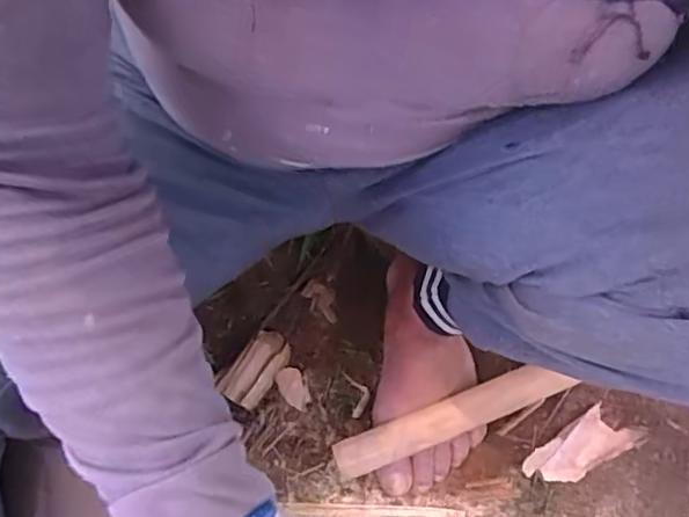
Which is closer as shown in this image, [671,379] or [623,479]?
[671,379]

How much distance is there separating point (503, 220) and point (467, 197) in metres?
0.027

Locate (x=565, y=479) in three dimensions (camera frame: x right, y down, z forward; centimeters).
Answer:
(19.6, 19.6, 56.3)

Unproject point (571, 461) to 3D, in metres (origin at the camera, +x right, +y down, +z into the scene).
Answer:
(0.204, 0.182, 0.570)

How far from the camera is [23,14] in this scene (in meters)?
0.225

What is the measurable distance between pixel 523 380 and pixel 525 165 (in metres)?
0.304

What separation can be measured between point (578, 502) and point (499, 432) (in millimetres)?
88

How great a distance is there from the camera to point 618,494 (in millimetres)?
565

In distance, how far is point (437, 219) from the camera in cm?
38.1

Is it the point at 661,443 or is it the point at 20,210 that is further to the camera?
the point at 661,443

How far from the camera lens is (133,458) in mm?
277

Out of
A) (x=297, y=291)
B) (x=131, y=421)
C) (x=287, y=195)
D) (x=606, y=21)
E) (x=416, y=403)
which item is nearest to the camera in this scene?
(x=606, y=21)

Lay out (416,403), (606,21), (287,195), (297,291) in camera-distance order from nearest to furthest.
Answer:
(606,21)
(287,195)
(416,403)
(297,291)

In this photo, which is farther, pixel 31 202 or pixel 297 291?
pixel 297 291

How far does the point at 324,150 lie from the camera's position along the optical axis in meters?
0.365

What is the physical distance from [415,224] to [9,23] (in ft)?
0.830

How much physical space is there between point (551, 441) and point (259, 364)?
0.274m

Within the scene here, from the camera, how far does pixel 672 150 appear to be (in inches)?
10.38

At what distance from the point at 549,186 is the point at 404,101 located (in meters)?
0.080

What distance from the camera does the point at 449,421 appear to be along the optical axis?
55.6 cm

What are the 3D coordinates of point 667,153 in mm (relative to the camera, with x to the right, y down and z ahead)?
(136, -44, 264)

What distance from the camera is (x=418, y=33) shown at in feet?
0.837

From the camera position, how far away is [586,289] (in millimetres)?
294
